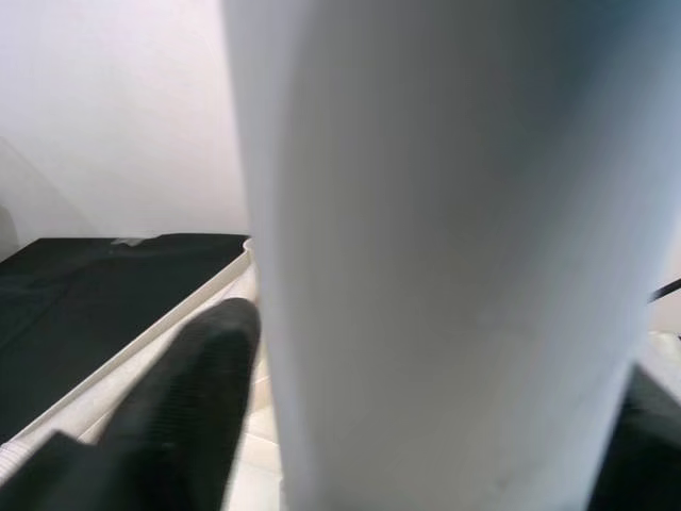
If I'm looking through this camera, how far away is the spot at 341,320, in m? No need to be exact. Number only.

0.07

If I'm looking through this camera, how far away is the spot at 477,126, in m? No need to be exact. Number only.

0.06

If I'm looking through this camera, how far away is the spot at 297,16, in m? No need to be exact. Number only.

0.13

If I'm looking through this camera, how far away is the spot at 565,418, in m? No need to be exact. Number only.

0.06

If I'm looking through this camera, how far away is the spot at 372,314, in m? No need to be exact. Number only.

0.06

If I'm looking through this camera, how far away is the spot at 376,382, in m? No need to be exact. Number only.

0.06

